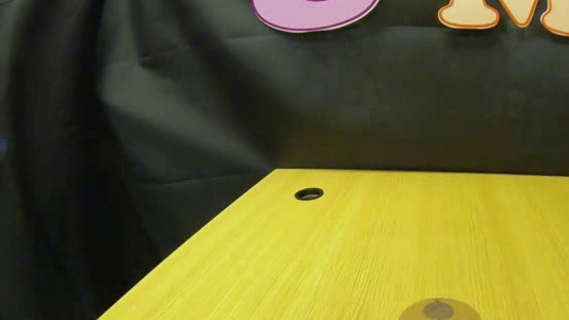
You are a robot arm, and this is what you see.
Guess how far the spot at pixel (269, 186) is from the lens.
1: 117 cm
2: 67 cm
Answer: 2
For the spot at pixel (224, 71) and the spot at pixel (506, 83), which is farther from the camera?
1: the spot at pixel (506, 83)
2: the spot at pixel (224, 71)
Answer: 2
Which one is deeper in the image, the spot at pixel (444, 51) or the spot at pixel (559, 306)?
1: the spot at pixel (559, 306)
2: the spot at pixel (444, 51)
Answer: 2
how far away is the spot at pixel (386, 87) from the camera in this shot
1: 59 cm
2: 127 cm
3: 273 cm
Answer: 1
Work out how far the spot at pixel (492, 96) is from the camera's viewpoint.
1: 24 cm
2: 5 cm
3: 51 cm
4: 11 cm
Answer: 3
